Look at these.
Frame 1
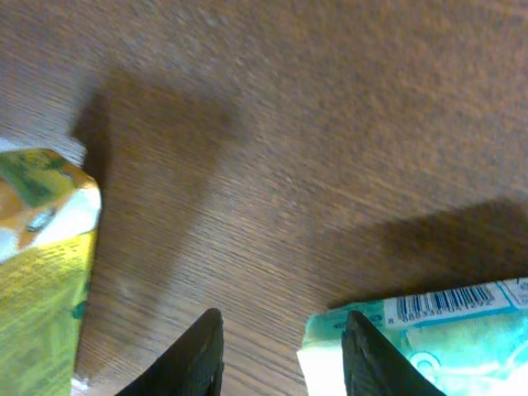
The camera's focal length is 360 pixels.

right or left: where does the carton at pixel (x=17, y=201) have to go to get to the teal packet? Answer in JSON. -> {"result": "right"}
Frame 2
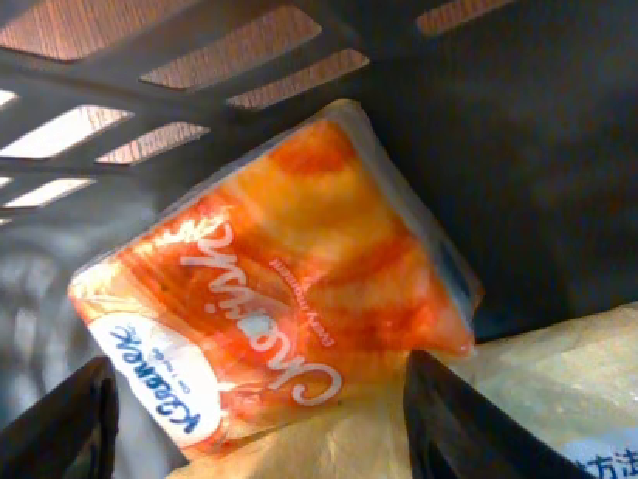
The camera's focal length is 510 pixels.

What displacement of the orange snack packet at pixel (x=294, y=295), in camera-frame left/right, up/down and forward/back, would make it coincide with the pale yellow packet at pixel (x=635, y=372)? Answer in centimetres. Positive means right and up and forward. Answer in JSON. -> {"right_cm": 4.9, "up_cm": -0.8, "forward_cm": -2.0}
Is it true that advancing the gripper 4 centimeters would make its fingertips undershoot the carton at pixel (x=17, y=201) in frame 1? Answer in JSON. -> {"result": false}
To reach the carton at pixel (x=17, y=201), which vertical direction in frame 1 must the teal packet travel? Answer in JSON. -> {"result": "up"}
